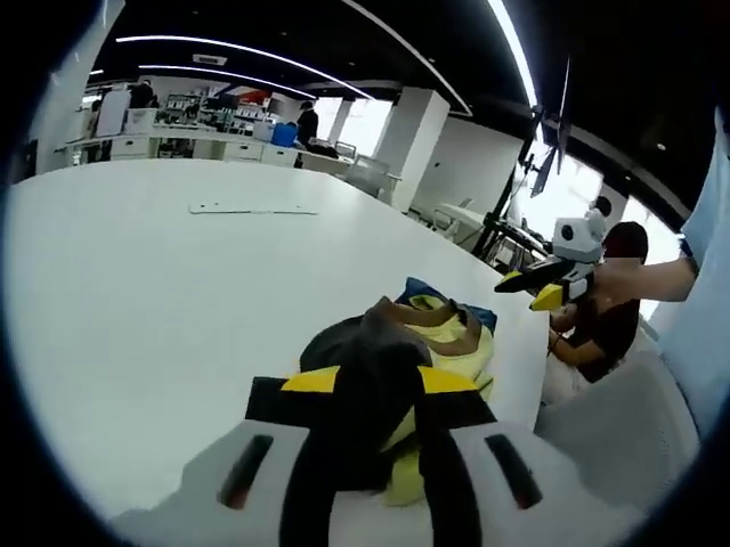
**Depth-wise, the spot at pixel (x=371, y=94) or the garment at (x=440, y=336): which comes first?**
the garment at (x=440, y=336)

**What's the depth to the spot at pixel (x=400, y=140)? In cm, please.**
~398.7 cm

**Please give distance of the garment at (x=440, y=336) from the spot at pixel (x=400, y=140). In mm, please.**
~4492 mm

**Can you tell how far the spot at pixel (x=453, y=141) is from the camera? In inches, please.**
~175.4 in

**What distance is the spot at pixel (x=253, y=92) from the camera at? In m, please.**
~4.389 m

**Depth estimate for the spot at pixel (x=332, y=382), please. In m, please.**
~0.089 m

